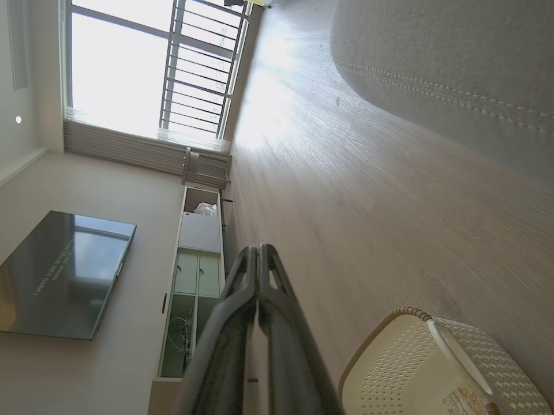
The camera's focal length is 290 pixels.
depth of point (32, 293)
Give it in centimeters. 162.9 cm, roughly.
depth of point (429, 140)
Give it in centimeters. 65.8 cm, roughly.
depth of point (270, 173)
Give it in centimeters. 178.6 cm, roughly.
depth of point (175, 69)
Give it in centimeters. 334.3 cm, roughly.
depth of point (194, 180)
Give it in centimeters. 332.4 cm, roughly.
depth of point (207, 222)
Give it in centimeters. 230.7 cm, roughly.
